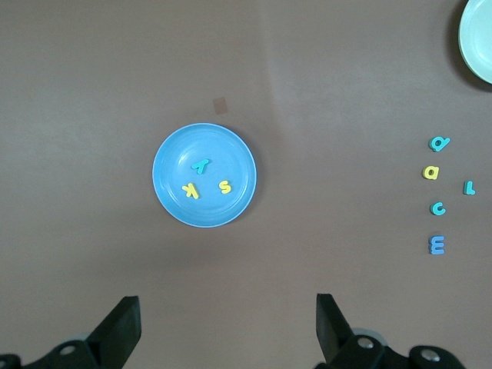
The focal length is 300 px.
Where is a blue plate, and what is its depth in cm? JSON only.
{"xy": [231, 154], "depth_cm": 57.3}
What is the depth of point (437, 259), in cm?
58.7
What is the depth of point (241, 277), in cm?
61.3
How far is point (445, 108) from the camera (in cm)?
54.8
